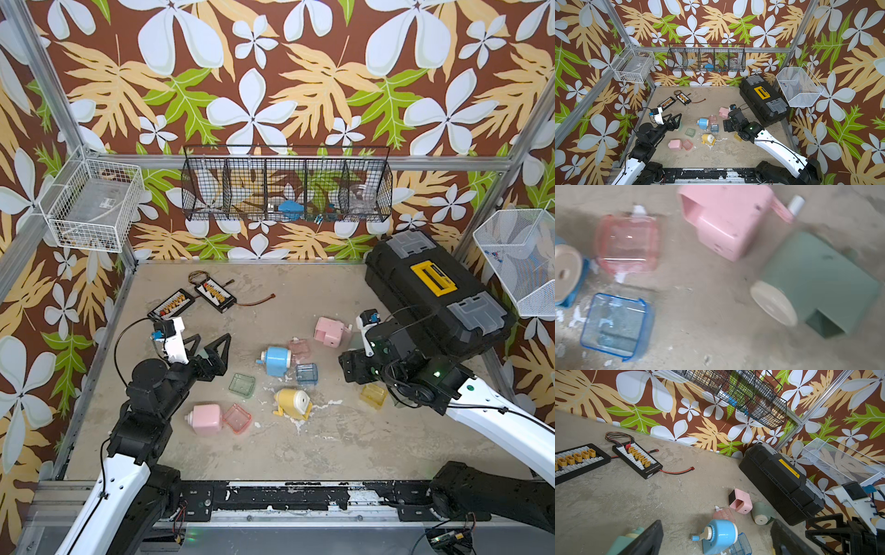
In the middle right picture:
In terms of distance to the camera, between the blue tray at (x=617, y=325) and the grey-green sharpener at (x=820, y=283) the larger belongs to the blue tray.
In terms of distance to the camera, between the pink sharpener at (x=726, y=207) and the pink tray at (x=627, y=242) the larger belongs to the pink tray.
